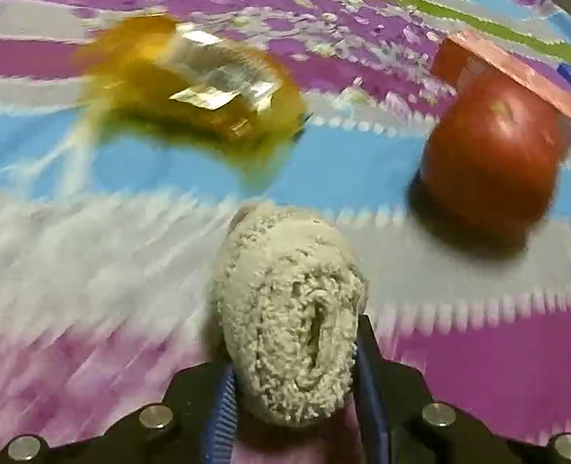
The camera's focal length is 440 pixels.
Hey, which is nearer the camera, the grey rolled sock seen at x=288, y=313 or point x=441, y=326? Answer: grey rolled sock seen at x=288, y=313
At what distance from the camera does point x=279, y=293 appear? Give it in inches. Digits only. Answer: 4.1
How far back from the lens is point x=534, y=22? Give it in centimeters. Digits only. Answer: 52.0
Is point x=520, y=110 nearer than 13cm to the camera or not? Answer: No.
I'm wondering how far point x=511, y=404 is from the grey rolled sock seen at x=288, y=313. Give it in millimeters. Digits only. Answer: 101
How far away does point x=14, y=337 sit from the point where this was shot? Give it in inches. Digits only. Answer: 4.6
